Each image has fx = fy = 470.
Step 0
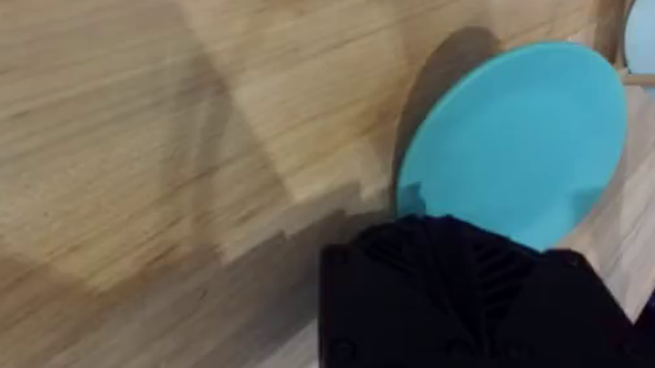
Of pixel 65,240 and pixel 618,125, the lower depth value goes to pixel 65,240.
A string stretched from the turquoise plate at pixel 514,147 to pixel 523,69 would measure 3.4 centimeters.
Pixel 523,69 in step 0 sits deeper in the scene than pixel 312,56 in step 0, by 3.7 centimeters.
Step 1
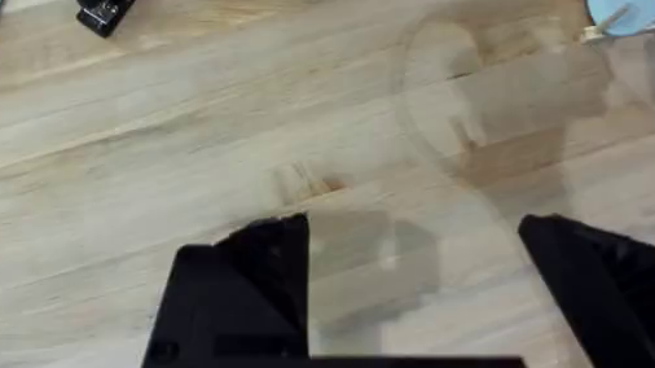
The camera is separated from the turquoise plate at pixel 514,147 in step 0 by 20.7 centimeters.
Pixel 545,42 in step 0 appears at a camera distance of 18.7 centimeters.
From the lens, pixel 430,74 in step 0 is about 19.9 centimeters away.
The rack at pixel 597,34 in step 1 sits 57.9 centimeters from the camera.
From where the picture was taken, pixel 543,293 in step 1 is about 54.9 centimeters away.
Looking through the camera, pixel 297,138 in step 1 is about 55.7 centimeters away.
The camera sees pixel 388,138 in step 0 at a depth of 19.0 centimeters.
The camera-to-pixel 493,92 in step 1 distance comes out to 58.0 centimeters.
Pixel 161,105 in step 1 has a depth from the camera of 55.3 centimeters.
